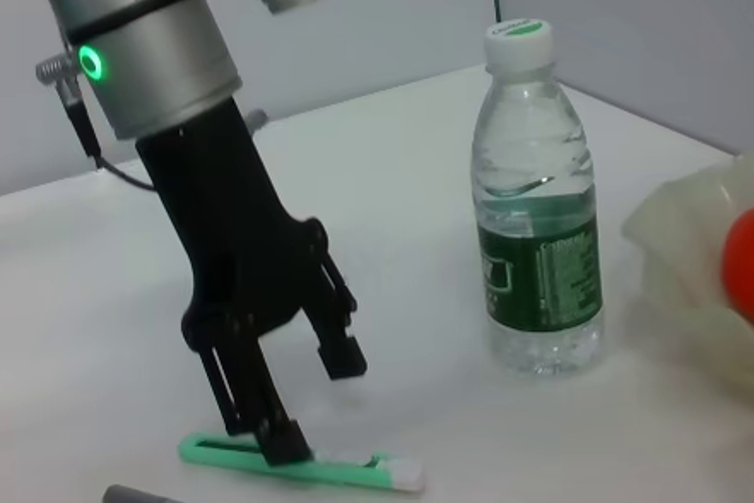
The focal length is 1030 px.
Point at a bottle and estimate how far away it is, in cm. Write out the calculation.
Position in the image: (537, 230)
Opposite edges: (516, 19), (551, 373)
Span in pixels = sqrt((551 - 516)**2 + (373 - 19)**2) = 356 px
Real span ~ 17.8 cm
Depth = focal length * real span / span in pixels = 1030 * 17.8 / 356 = 51.5 cm
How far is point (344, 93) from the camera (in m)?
0.98
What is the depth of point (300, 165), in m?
0.84
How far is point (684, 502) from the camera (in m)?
0.43
